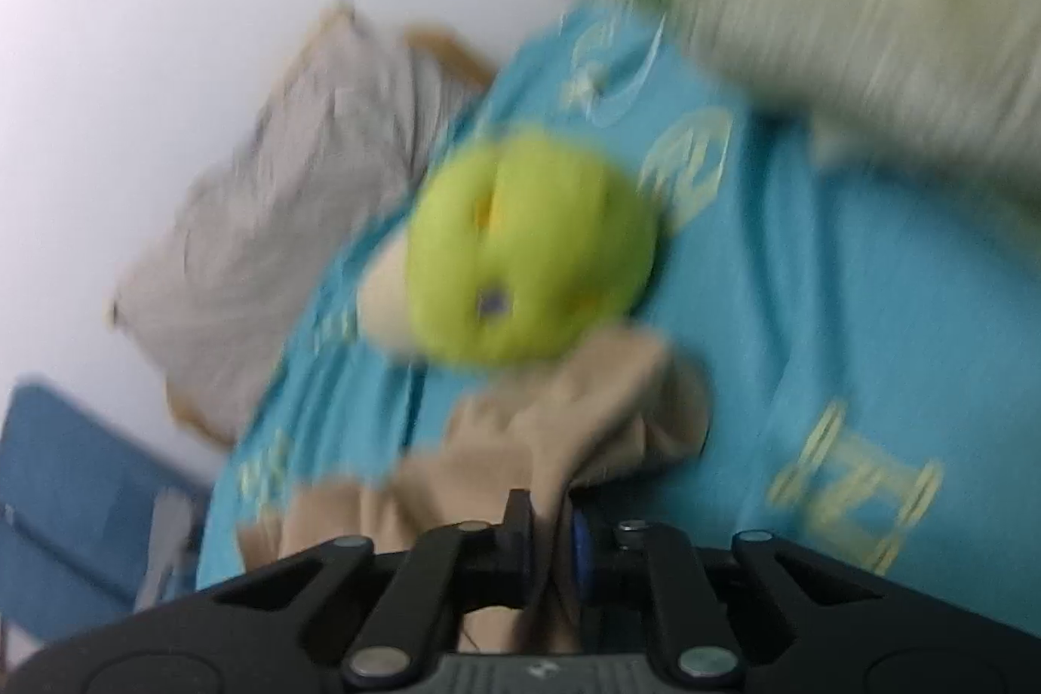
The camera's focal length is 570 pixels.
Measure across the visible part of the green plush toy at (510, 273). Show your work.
Real size ≈ 12.2 cm
Edge pixels: (449, 367), (592, 148)
Apparent size = √((592 - 449)² + (367 - 148)²) = 262 px
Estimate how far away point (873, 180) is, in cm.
16.2
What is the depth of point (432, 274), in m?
0.24
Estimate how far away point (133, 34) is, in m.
0.69
